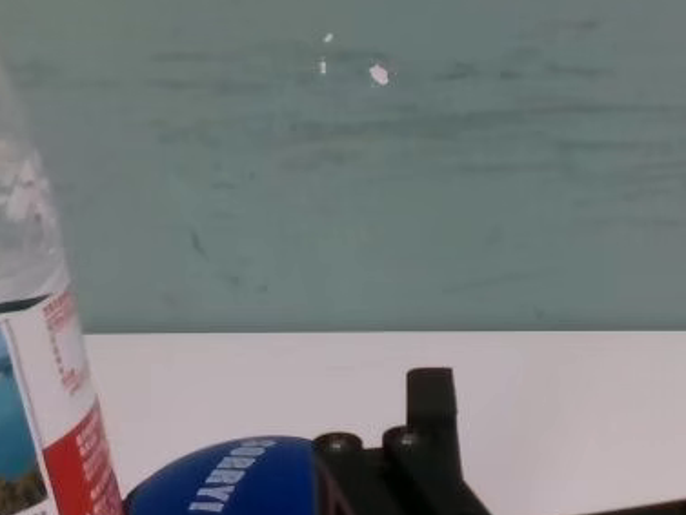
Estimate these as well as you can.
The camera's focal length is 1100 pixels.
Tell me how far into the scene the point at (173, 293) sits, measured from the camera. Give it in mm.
That's 575 mm.

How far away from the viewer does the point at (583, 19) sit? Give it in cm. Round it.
Roughly 46 cm.

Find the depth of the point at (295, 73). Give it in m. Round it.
Estimated at 0.51 m.

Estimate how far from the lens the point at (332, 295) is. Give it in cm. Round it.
Around 54 cm.

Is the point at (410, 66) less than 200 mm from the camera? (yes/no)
No.

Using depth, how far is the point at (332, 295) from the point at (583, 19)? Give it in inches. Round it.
It comes to 7 in.

